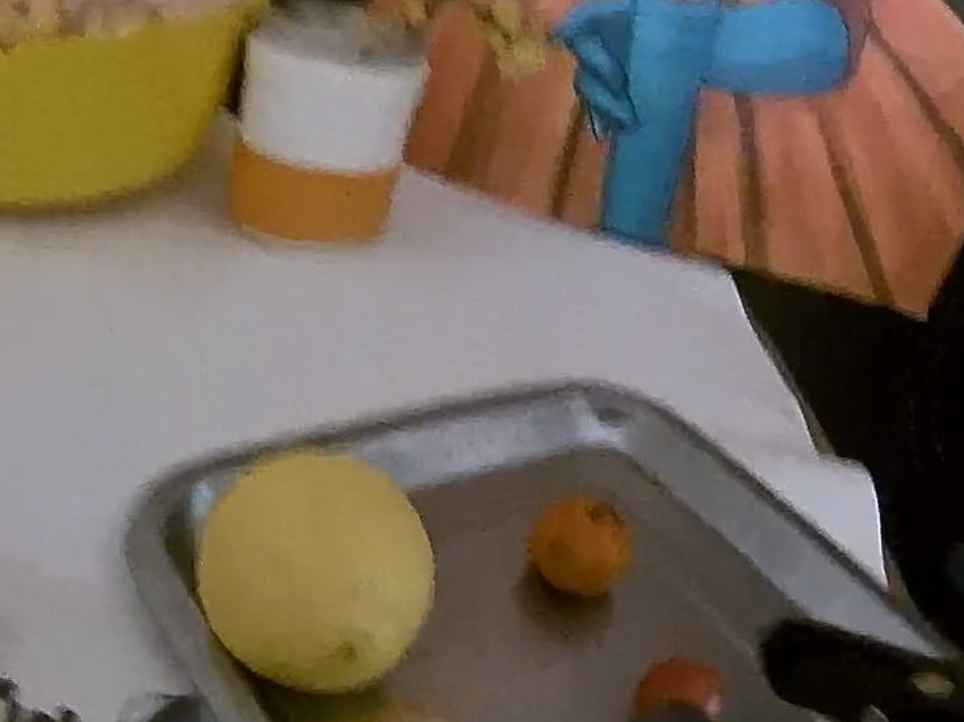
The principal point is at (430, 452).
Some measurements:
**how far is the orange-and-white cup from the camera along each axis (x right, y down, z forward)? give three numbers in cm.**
(-3.8, -16.8, 38.7)

